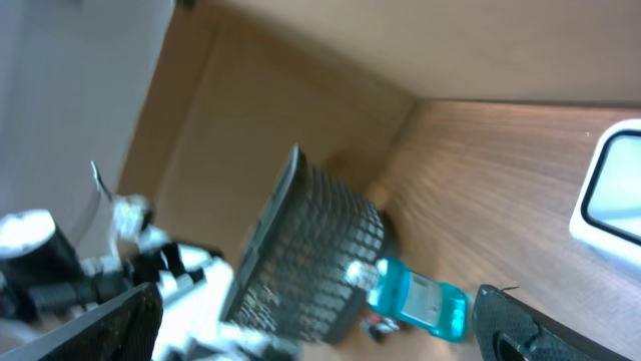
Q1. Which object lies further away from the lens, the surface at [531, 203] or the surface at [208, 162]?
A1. surface at [208, 162]

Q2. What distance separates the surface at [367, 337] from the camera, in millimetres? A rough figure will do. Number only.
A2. 642

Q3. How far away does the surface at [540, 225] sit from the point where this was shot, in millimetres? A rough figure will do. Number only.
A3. 396

